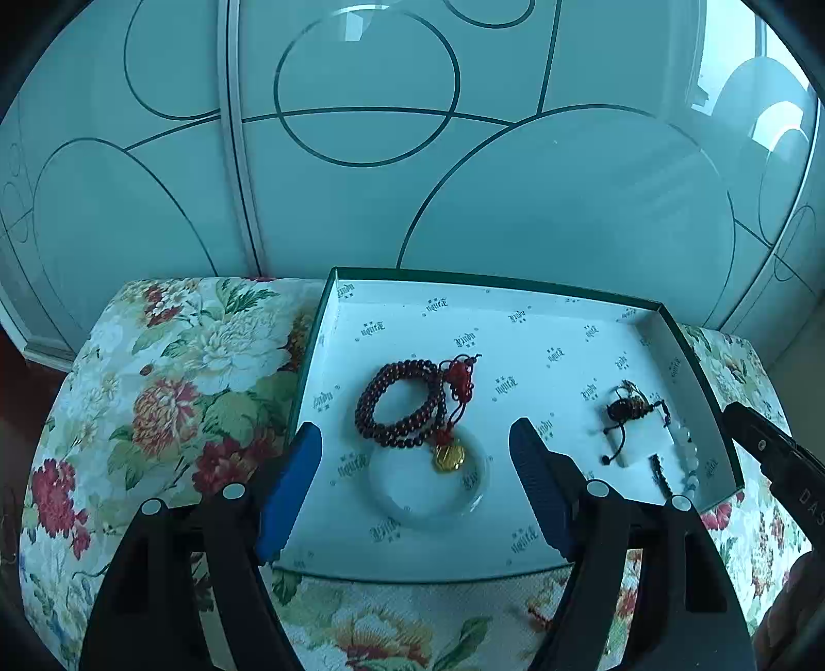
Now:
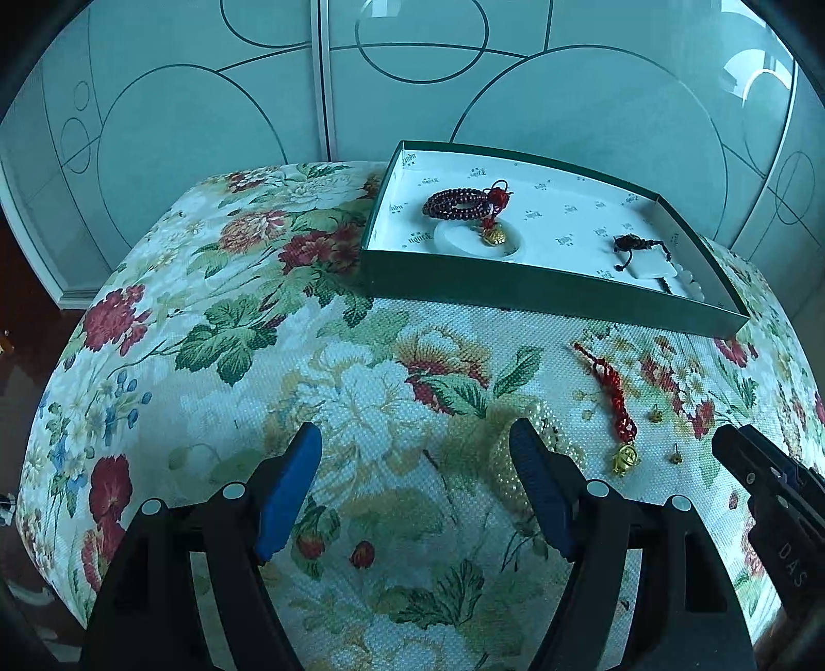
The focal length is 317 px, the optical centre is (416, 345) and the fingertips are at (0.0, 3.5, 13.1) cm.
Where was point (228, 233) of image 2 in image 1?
[140, 413]
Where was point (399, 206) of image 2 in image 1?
[328, 395]
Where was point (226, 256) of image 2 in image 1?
[142, 458]
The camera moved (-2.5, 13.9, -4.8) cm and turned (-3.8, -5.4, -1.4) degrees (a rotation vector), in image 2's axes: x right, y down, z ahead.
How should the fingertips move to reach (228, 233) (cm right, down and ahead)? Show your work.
Match in image 1: (140, 413)
Lens distortion: too large to triangulate
Depth ≈ 24.2 cm
Right of the camera ≈ -17.4 cm
Down from the camera ≈ -10.3 cm
Offset = (right, down, depth) − fingertips = (-17.4, -10.3, 24.2) − (0.0, 3.5, 13.1) = (-17.4, -13.8, 11.1) cm
Between the fingers? no
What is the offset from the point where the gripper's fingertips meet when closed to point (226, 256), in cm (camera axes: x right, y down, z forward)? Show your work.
Match in image 1: (142, 458)
Lens distortion: too large to triangulate
Depth ≈ 21.9 cm
Right of the camera ≈ -15.6 cm
Down from the camera ≈ -7.3 cm
Offset = (right, down, depth) − fingertips = (-15.6, -7.3, 21.9) − (0.0, 3.5, 13.1) = (-15.6, -10.8, 8.8) cm
Between the fingers? no
